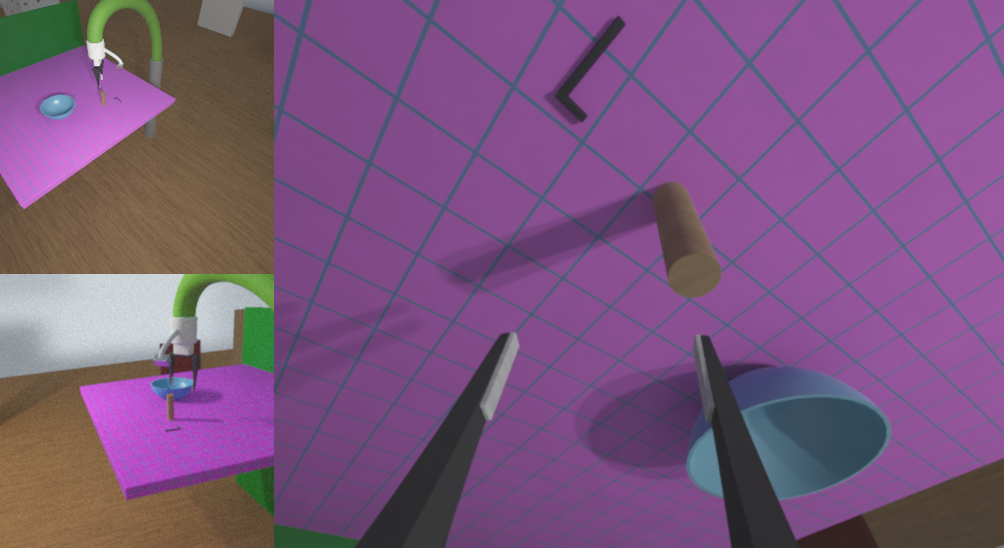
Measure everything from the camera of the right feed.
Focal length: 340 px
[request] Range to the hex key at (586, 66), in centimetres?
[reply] That's 16.2 cm.
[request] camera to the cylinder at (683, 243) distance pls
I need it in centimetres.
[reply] Around 14.2 cm.
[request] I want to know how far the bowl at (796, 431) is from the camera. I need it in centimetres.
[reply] Roughly 33.0 cm.
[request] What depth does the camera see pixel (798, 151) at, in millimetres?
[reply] Depth: 194 mm.
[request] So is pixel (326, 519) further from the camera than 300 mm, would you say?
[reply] Yes
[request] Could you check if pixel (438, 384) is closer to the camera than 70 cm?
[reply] Yes
